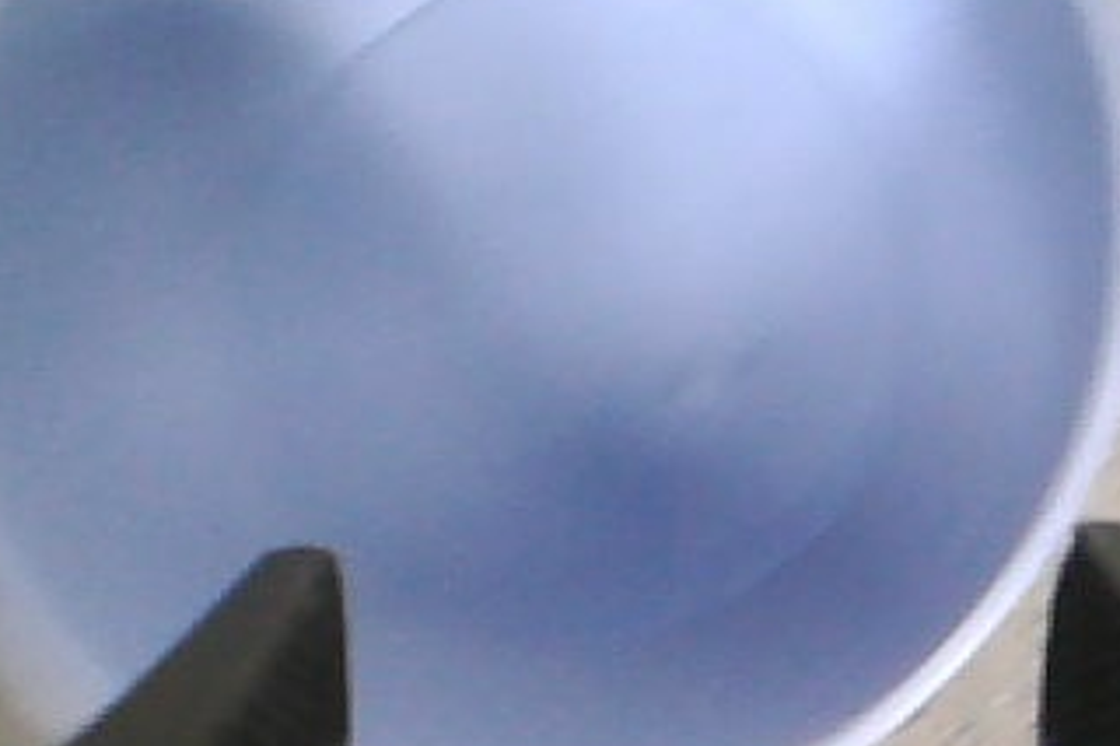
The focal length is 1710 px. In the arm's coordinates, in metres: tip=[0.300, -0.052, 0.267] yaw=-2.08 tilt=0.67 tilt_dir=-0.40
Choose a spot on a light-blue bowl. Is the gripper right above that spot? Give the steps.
Light-blue bowl: pixel (537, 141)
Where the gripper would land: (786, 691)
Offset right in the picture ~ -0.038 m
Offset up in the picture ~ 0.087 m
Picture right, in the arm's axes = (cos(yaw), sin(yaw)) = (cos(-2.08), sin(-2.08)) = (-0.487, -0.873)
Picture up, in the arm's axes = (-sin(yaw), cos(yaw)) = (0.873, -0.487)
Move = offset right * picture right + offset up * picture up = -0.038 * (-0.487, -0.873) + 0.087 * (0.873, -0.487) = (0.094, -0.009) m
Target = tip + move = (0.300, -0.052) + (0.094, -0.009) = (0.394, -0.061) m
Distance to move = sqrt(0.094**2 + (-0.009)**2) = 0.094 m
Lined up (within 0.02 m)? 0.094 >= 0.02, so no
